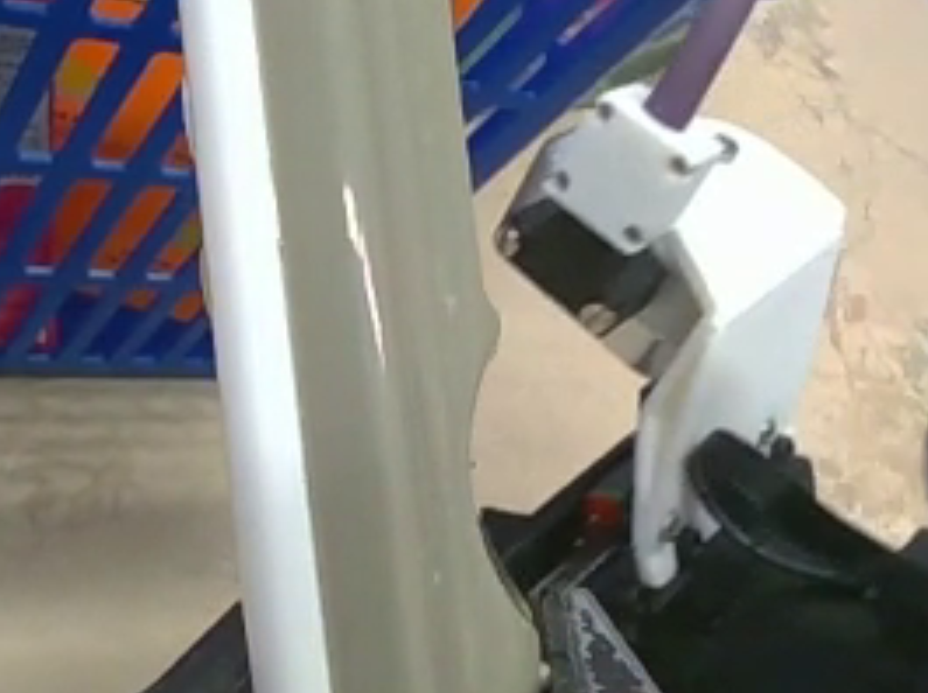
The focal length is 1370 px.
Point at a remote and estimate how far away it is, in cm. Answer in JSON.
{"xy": [316, 232], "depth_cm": 10.1}
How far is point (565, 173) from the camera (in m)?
0.22
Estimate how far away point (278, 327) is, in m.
0.10
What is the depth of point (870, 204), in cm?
69.3
